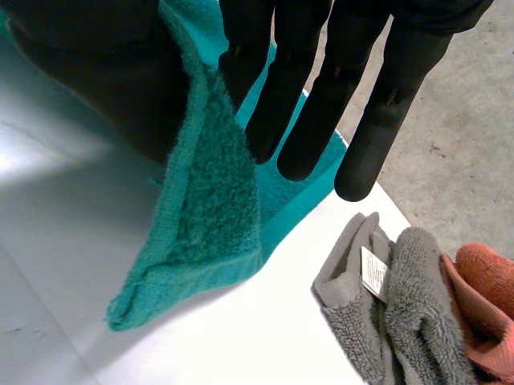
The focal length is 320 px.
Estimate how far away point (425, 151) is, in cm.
52.9
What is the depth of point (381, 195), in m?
0.53
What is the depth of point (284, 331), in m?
0.19
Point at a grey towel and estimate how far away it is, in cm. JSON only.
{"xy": [423, 330], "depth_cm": 19.8}
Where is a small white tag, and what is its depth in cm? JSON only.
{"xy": [375, 269], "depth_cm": 26.3}
